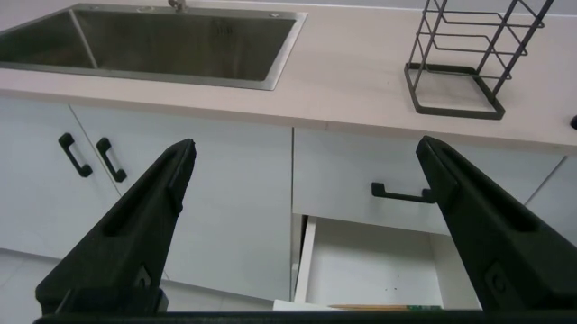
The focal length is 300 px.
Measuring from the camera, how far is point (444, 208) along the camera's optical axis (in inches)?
4.29

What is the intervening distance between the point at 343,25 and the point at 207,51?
0.38 m

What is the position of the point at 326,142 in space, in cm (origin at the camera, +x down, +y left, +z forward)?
(-3.4, -5.8, 43.5)

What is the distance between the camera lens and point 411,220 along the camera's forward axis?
0.52 m

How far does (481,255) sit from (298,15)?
2.541 feet

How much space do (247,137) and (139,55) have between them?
62.0cm

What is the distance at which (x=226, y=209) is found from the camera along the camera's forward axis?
0.59 meters

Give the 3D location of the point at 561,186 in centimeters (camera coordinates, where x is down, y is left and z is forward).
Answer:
(3.1, -39.5, 42.1)

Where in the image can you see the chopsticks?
(388,309)

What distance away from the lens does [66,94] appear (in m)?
0.45

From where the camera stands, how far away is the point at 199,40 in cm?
80.4

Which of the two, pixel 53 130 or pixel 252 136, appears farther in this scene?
pixel 53 130

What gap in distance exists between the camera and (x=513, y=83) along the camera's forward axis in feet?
1.58

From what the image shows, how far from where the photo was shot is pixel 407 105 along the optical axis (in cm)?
42.5

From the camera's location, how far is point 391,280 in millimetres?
644

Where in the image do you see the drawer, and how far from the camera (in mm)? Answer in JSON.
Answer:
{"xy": [379, 265], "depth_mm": 669}

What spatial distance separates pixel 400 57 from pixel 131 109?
476 millimetres

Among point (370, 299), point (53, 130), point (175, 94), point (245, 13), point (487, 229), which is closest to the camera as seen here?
point (487, 229)

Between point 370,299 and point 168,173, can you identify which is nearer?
point 168,173
